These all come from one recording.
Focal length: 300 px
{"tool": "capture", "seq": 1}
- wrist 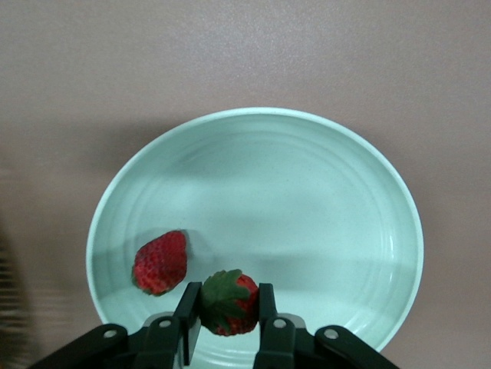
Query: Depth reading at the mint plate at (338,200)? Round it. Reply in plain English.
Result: I'd estimate 7 inches.
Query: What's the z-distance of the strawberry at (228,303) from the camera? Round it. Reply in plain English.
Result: I'd say 5 inches.
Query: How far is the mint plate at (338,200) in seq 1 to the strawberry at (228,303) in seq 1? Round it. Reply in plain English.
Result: approx 4 inches
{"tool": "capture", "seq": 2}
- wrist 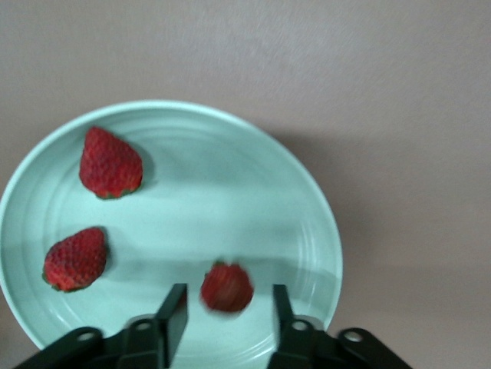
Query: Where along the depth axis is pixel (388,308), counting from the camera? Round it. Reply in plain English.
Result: Close to 8 inches.
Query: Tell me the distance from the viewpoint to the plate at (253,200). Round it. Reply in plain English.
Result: I'd say 7 inches.
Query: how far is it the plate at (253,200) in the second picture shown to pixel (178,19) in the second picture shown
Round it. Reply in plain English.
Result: They're about 4 inches apart.
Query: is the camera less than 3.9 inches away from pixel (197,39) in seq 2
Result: No.
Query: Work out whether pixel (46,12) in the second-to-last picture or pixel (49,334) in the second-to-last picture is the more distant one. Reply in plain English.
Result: I'd go with pixel (49,334) in the second-to-last picture.
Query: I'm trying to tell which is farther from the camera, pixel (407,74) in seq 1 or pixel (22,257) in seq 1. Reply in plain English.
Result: That's pixel (22,257) in seq 1.
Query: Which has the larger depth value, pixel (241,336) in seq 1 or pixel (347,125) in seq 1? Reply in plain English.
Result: Pixel (241,336) in seq 1.
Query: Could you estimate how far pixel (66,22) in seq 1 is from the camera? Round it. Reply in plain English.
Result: I'd estimate 6 inches.
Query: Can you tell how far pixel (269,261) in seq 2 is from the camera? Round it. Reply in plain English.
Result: The depth is 7 inches.
